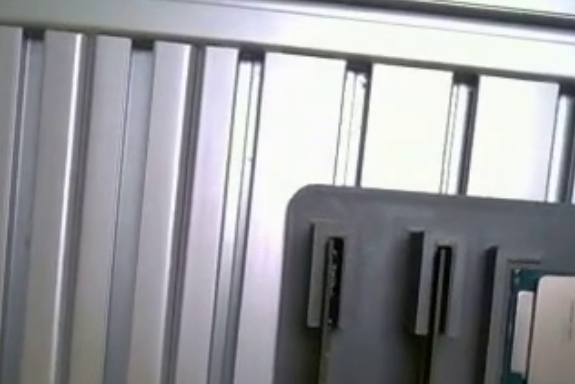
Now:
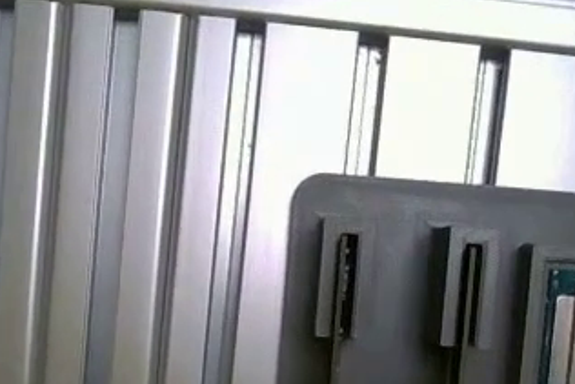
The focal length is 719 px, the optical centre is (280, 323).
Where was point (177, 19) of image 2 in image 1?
[187, 49]
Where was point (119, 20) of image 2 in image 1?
[136, 50]
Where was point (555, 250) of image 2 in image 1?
[517, 251]
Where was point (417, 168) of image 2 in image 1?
[397, 179]
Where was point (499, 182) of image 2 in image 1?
[469, 190]
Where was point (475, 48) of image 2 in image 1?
[449, 74]
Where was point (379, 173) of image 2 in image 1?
[363, 184]
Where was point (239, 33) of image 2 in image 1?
[241, 61]
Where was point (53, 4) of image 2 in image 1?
[78, 36]
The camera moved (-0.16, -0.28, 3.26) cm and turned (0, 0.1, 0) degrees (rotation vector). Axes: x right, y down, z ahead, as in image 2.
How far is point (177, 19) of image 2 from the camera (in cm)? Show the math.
In image 1: (187, 49)
Lens distortion: small
Without the rotation = (187, 49) rotated by (0, -0.1, 0) degrees = (186, 49)
Shift in y = 49 - 19 = 30 px
Pixels from centre = 49 - 323 = -274 px
Depth = (focal length · move down - pixels from centre · move ahead) / shift = (719 · (-0.28) - (-274) · 3.26) / 30 = (-201.32 - (-893.24)) / 30 = 691.92 / 30 = 23.1 cm
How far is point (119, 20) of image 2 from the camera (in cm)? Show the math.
In image 1: (136, 50)
Lens distortion: small
Without the rotation = (136, 50) rotated by (0, -0.1, 0) degrees = (135, 50)
Shift in y = 50 - 20 = 30 px
Pixels from centre = 50 - 323 = -273 px
Depth = (focal length · move down - pixels from centre · move ahead) / shift = (719 · (-0.28) - (-273) · 3.26) / 30 = (-201.32 - (-889.98)) / 30 = 688.66 / 30 = 23.0 cm
